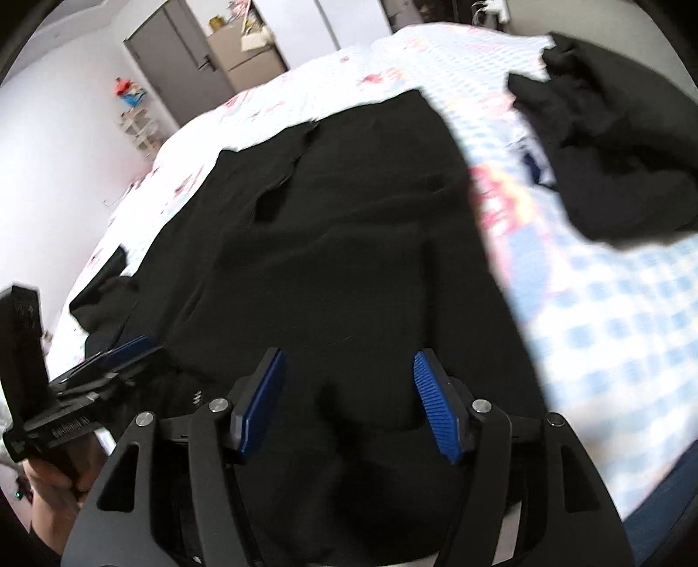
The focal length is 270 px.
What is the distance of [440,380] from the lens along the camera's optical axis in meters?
0.096

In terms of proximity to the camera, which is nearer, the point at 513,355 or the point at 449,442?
the point at 449,442

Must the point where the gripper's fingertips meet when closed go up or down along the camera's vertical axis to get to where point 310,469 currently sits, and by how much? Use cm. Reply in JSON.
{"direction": "down", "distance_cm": 7.4}

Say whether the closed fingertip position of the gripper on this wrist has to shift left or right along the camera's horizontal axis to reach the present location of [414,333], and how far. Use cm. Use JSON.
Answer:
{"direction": "right", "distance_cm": 4.0}

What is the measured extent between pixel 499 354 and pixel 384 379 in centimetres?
7.3

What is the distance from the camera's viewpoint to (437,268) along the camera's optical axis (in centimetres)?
18.9

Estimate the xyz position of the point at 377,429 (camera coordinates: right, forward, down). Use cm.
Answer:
(1.6, 14.0, 8.4)

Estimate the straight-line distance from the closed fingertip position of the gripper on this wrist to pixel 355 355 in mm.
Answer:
40

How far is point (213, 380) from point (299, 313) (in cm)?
9.1

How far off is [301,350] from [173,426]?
0.393 ft

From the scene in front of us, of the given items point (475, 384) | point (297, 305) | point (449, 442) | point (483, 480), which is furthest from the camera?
point (297, 305)

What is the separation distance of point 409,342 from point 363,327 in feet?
0.109

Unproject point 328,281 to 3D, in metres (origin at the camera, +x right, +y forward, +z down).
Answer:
(-0.016, 0.203, -0.003)

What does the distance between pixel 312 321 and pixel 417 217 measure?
118 mm

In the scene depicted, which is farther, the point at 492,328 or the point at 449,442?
the point at 492,328

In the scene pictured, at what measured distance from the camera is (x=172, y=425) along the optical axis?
6.4 cm

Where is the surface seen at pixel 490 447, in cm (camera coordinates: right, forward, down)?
(3.8, 5.5, 4.3)

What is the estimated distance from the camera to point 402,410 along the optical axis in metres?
0.141

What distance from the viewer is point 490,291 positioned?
167mm

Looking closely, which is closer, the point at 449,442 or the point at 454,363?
the point at 449,442

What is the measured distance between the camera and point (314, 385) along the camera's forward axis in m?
0.162

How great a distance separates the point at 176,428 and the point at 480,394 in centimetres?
14.8

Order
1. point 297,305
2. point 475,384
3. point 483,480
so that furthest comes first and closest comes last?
point 297,305 → point 475,384 → point 483,480

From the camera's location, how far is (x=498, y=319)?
6.05 inches

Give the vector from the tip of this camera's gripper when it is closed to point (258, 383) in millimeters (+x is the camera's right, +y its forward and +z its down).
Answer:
(-35, -39, -1)

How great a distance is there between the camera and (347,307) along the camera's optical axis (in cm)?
18.9

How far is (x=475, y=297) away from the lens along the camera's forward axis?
16.8 cm
